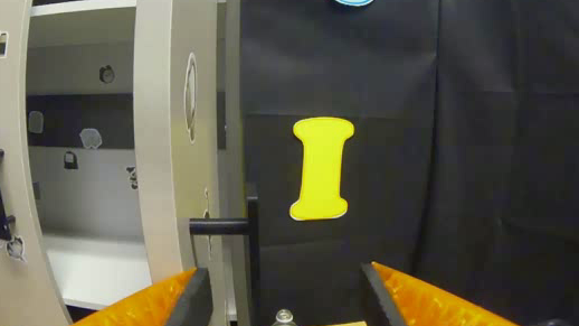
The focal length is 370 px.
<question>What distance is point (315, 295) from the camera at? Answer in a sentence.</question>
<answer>Its depth is about 1038 mm.</answer>
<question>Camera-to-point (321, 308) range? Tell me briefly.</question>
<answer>Depth: 1053 mm.</answer>
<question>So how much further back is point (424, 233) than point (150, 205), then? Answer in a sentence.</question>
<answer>It's 923 mm farther away.</answer>
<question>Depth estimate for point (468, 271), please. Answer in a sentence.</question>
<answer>The camera is 894 mm from point (468, 271).</answer>
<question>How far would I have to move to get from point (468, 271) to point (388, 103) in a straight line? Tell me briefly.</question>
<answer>596 mm</answer>
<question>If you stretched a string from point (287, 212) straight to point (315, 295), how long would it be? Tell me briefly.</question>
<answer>Roughly 338 mm.</answer>
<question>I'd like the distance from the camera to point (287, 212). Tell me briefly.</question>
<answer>Close to 950 mm.</answer>
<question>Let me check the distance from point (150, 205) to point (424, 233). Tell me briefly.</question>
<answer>Roughly 1066 mm.</answer>
